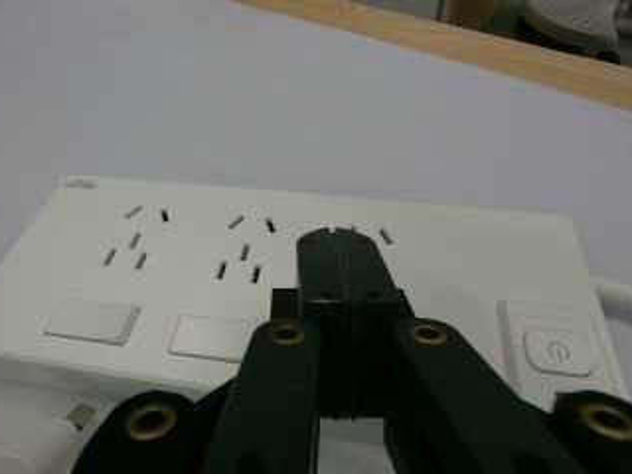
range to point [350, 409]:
8.2 cm
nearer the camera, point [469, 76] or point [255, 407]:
Point [255, 407]
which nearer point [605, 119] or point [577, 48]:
Point [605, 119]
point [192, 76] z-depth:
28.8 cm
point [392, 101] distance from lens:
26.1 cm
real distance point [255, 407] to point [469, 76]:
27.6 cm
